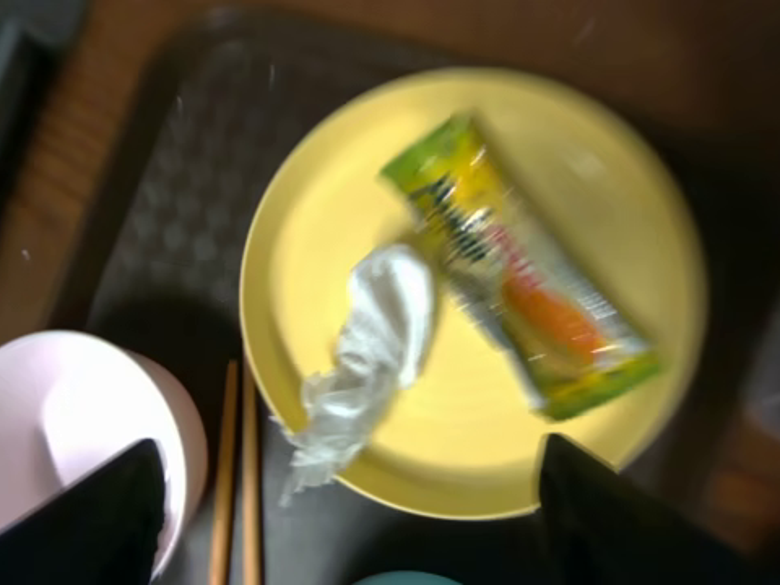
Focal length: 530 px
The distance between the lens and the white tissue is 8.6 inches.
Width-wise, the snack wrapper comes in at 1.8 inches.
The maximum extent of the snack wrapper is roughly 5.2 inches.
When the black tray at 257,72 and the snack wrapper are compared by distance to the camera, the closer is the snack wrapper.
